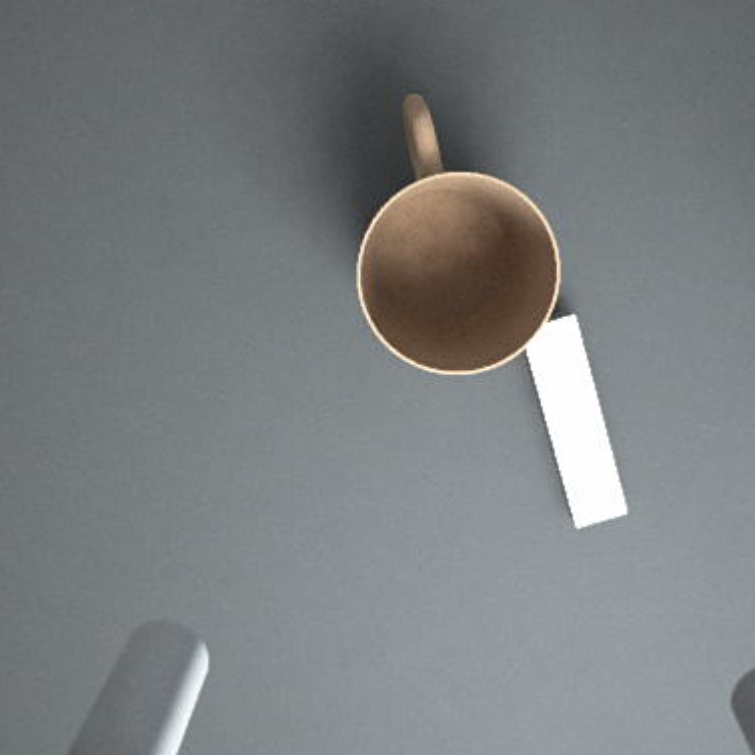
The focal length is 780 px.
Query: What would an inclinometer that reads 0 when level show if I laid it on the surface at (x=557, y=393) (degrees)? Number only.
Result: 0
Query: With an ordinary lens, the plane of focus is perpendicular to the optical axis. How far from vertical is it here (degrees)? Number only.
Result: 76
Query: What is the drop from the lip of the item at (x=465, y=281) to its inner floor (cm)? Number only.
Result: 9.2
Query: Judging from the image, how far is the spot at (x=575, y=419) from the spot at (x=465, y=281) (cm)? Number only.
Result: 10.2
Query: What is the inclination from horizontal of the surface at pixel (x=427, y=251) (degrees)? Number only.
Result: 0
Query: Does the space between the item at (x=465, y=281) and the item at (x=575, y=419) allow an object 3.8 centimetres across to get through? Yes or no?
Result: no
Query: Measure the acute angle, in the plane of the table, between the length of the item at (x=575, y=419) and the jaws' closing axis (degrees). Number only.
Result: 70
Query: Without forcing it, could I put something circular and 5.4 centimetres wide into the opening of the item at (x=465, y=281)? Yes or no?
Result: yes
